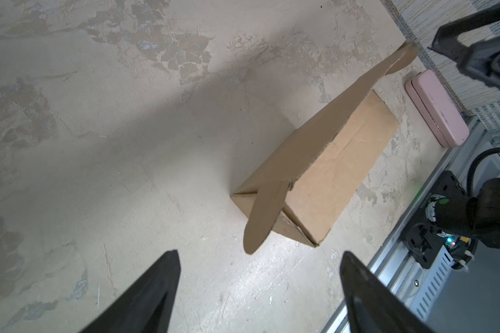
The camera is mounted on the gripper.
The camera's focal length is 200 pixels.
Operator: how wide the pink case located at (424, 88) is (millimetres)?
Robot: My estimate is 68 mm.
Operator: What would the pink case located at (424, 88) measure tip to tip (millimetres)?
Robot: Roughly 164 mm.
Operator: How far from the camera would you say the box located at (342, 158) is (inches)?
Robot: Maybe 6.6 in.
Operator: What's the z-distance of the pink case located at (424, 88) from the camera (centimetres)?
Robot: 42.4 cm, roughly.
